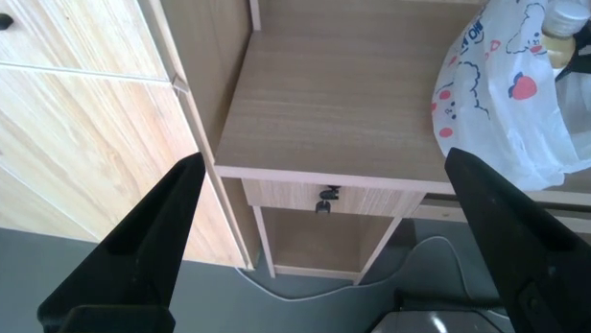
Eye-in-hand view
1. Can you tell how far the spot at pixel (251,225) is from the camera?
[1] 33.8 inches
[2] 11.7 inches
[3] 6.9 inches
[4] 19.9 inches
1
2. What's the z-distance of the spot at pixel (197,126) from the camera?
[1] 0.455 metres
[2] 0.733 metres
1
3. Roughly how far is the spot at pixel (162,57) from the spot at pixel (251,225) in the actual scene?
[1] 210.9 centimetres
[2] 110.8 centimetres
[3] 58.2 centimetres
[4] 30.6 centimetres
3
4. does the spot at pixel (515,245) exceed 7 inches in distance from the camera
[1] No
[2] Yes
1
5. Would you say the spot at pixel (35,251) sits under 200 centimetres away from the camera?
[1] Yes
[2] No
1
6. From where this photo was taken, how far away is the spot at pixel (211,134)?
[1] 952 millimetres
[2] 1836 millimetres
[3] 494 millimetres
3
